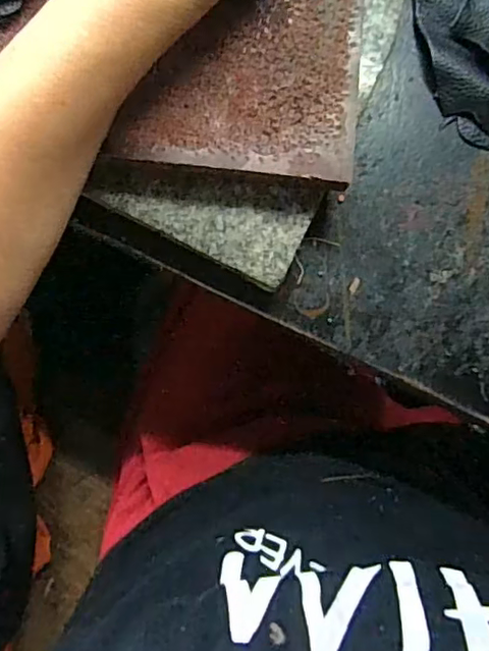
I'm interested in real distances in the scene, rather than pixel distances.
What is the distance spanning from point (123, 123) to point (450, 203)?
0.591ft

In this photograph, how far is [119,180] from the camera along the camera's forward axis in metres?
0.289

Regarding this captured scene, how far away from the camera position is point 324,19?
0.274 meters

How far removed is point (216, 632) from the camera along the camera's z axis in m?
0.247

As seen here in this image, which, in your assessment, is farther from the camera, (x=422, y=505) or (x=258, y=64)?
(x=422, y=505)

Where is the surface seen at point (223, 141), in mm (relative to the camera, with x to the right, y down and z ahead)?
(-10, -89, 270)

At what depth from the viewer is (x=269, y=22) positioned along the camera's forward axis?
27.0 centimetres

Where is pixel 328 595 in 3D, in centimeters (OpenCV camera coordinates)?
(3.6, 11.5, 28.0)

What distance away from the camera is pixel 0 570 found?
1.549 ft

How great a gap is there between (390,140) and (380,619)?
233 millimetres

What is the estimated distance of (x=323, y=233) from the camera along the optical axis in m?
0.315

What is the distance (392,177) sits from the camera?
0.316 metres

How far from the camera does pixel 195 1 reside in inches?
8.81

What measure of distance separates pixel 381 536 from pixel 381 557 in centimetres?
1.7

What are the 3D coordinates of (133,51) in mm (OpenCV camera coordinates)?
(-45, -111, 219)

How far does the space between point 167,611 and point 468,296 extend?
0.682 ft

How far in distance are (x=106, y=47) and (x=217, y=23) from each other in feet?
0.266

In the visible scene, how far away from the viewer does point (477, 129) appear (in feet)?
1.036

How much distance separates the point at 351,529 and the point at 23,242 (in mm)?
224
